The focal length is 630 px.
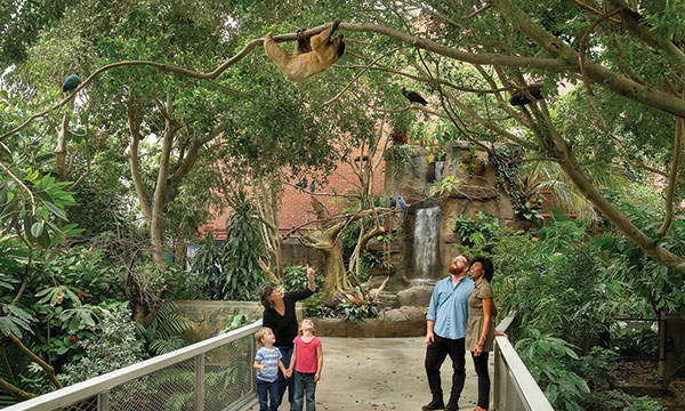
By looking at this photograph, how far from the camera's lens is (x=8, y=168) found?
165 inches

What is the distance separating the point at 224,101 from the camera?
9.89 meters

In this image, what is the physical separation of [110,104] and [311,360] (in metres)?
9.63

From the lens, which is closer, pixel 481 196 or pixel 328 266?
pixel 328 266

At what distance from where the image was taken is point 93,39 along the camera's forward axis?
11.3 m

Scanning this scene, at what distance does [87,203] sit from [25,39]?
5.61 meters

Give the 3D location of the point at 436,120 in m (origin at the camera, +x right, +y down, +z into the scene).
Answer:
(3.10, -2.80, 20.73)

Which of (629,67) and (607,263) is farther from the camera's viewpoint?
(607,263)

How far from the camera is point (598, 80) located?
13.7 feet

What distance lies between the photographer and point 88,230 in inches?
627

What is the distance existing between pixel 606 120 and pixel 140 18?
6849 mm

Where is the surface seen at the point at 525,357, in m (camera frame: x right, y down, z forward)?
(1.68, 1.40, 5.79)

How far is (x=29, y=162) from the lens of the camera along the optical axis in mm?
6645

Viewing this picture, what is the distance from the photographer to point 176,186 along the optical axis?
56.4 ft

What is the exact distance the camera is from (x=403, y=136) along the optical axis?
20.6m

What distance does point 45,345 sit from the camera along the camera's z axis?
9164 millimetres

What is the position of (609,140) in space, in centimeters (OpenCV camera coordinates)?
(362, -88, 856)

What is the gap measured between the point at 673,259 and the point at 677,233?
4.95 feet

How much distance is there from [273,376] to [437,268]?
1433 centimetres

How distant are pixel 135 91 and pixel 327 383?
4.71m

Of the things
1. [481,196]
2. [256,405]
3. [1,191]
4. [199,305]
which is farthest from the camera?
[481,196]

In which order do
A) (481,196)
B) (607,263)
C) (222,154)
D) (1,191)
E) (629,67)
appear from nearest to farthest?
(1,191) < (629,67) < (607,263) < (222,154) < (481,196)

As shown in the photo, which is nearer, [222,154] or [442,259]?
[222,154]
